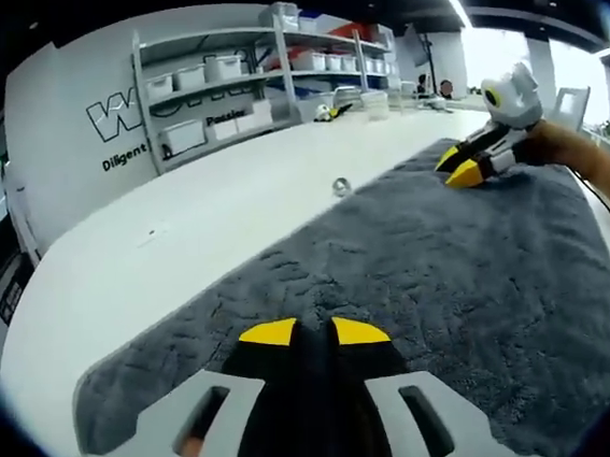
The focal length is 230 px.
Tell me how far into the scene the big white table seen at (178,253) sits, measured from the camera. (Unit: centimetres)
About 23 centimetres
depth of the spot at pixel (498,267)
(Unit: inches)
About 5 inches
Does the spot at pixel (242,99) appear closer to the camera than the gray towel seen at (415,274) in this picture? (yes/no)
No
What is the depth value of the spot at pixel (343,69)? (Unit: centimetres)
About 273 centimetres
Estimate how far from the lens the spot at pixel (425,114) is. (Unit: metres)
About 0.94 metres
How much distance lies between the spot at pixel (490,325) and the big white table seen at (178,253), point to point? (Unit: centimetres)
About 28 centimetres
